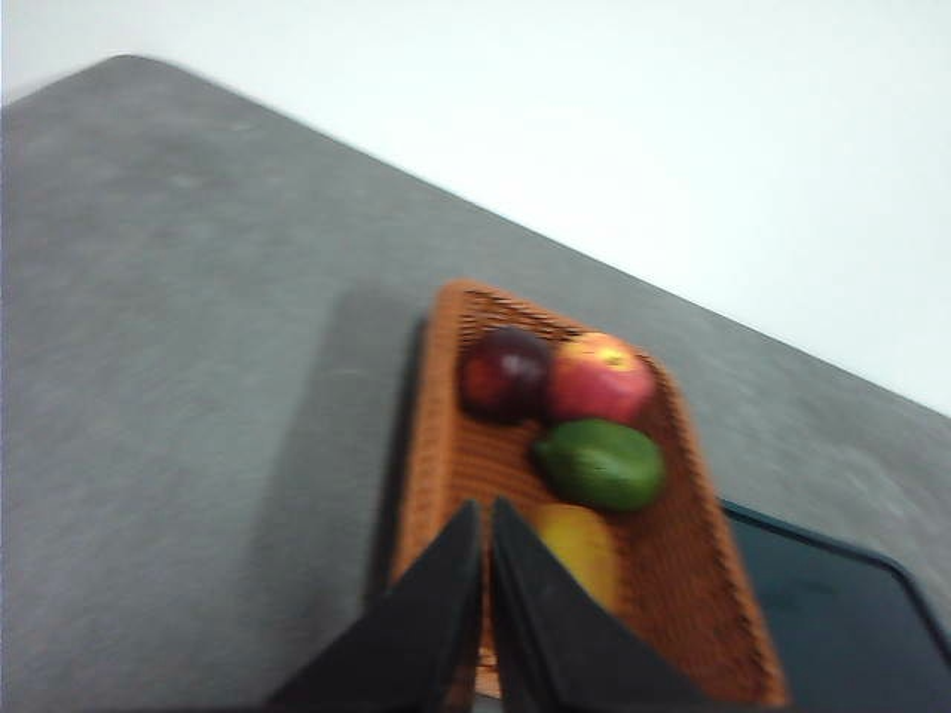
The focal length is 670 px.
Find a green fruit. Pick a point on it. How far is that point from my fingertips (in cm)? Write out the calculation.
Where the fingertips would meet: at (492, 519), depth ≈ 12.3 cm
Green fruit: at (602, 464), depth ≈ 40.5 cm
Ahead = object depth - fingertip depth = 40.5 - 12.3 = 28.2 cm
Right of the fingertips ≈ 6.8 cm
Down from the fingertips ≈ 3.5 cm
Distance = sqrt(ahead^2 + right^2 + down^2) = sqrt(28.2^2 + 6.8^2 + 3.5^2) = 29.2 cm
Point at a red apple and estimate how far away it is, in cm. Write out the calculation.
Location: (599, 379)
Edge pixels: (550, 377), (653, 379)
Apparent size = sqrt((653 - 550)^2 + (379 - 377)^2) = 103 px
Physical size ≈ 7.1 cm
Distance from the camera = focal length * physical size / apparent size = 670 * 7.1 / 103 = 46.2 cm
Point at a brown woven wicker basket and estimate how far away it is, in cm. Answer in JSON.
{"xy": [688, 600], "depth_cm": 37.4}
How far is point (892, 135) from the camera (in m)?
0.730
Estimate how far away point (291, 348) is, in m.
0.439
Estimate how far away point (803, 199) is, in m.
0.774
